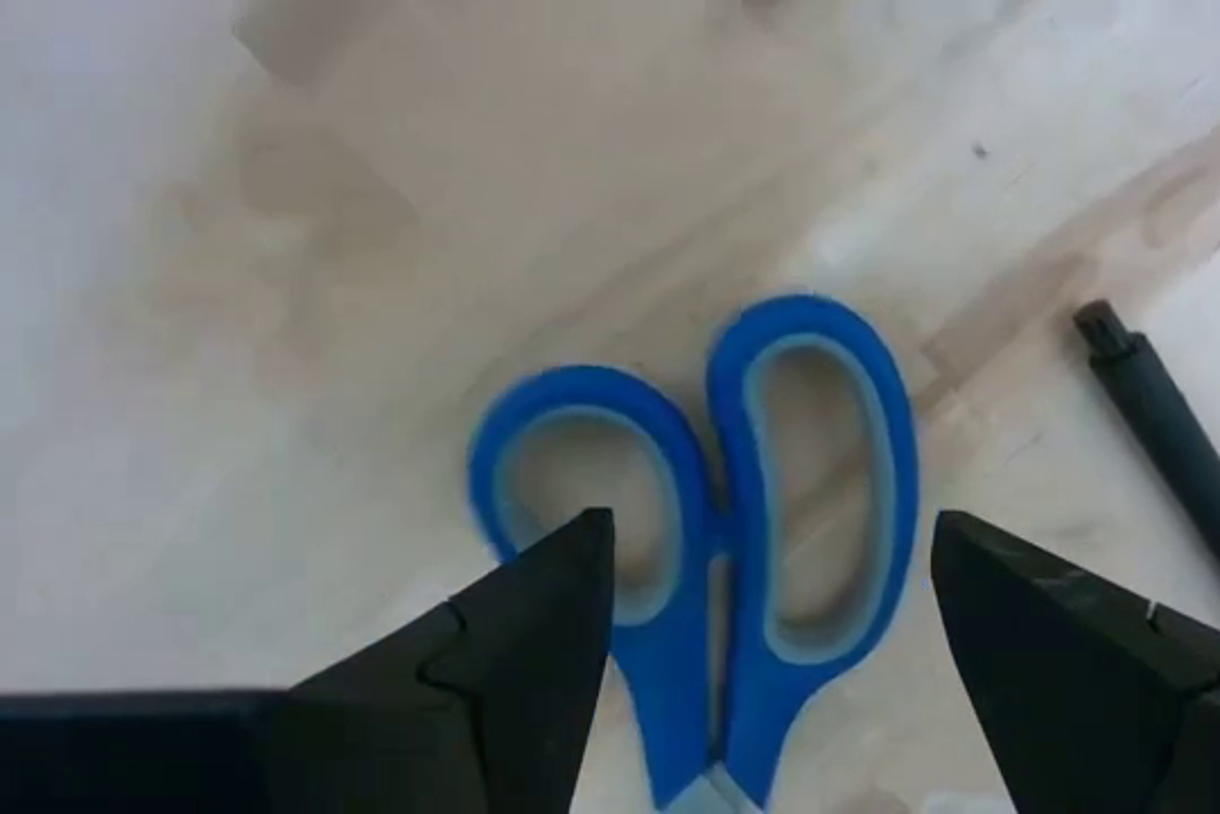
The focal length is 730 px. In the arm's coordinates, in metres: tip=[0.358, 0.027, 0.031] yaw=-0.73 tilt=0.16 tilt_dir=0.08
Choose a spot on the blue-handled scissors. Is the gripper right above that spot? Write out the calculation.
Blue-handled scissors: at (782, 665)
Going straight down, the gripper lands at: (760, 505)
Gap right in the picture ≈ 0.005 m
Gap up in the picture ≈ -0.032 m
Picture right, in the arm's axes = (cos(yaw), sin(yaw)) = (cos(-0.73), sin(-0.73)) = (0.745, -0.667)
Picture up, in the arm's axes = (-sin(yaw), cos(yaw)) = (0.667, 0.745)
Move = gap right * picture right + gap up * picture up = 0.005 * (0.745, -0.667) + (-0.032) * (0.667, 0.745) = (-0.018, -0.027) m
New position = tip + move = (0.358, 0.027) + (-0.018, -0.027) = (0.340, 0.000) m
Length of the move = sqrt((-0.018)^2 + (-0.027)^2) = 0.032 m
Lined up (within 0.02 m)? 0.032 >= 0.02, so no
